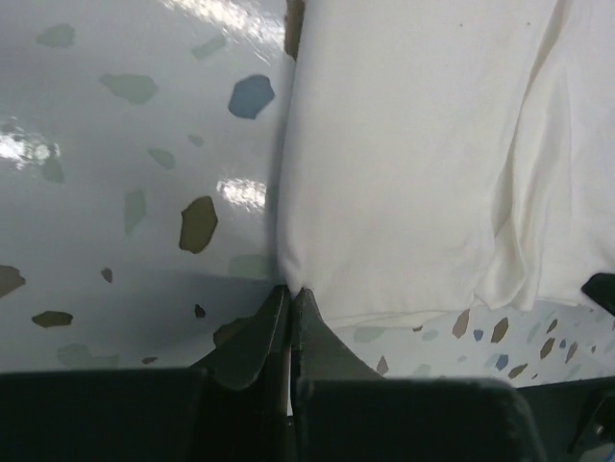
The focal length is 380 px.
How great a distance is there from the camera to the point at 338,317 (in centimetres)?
16.3

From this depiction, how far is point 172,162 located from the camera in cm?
11.5

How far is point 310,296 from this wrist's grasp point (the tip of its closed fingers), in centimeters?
1.9

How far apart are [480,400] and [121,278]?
0.387 feet

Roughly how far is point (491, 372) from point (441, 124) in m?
0.18

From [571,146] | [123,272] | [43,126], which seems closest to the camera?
[43,126]

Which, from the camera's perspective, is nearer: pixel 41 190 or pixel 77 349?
pixel 41 190

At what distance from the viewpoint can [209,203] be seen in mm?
125

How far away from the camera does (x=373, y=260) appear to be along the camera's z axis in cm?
16.2

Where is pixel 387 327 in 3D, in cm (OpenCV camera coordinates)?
(3.7, 4.7, 18.8)

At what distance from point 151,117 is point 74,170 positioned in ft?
0.09

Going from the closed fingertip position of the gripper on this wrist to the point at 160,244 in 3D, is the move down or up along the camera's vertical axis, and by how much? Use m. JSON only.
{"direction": "up", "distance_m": 0.021}

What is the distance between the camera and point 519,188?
0.18 meters

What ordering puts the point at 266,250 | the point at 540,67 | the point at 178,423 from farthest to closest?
the point at 540,67 → the point at 266,250 → the point at 178,423

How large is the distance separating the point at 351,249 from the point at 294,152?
0.05 metres

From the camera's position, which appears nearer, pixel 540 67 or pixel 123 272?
pixel 123 272

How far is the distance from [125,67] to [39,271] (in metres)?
0.07

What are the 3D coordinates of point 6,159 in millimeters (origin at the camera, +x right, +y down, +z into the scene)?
(-80, -20, 97)

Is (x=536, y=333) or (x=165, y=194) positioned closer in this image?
(x=165, y=194)

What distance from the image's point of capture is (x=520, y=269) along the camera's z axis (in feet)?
0.64

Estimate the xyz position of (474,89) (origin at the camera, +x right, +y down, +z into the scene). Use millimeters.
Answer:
(66, -59, 152)

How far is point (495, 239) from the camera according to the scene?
7.59 inches

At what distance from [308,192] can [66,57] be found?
0.262 ft

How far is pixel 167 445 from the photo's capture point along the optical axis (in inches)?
1.17

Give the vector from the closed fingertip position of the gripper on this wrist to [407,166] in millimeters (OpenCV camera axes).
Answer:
(46, -52, 4)

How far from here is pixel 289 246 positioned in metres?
0.14

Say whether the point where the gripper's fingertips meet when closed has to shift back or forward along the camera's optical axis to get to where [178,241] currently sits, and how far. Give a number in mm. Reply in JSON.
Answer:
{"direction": "back", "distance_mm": 23}
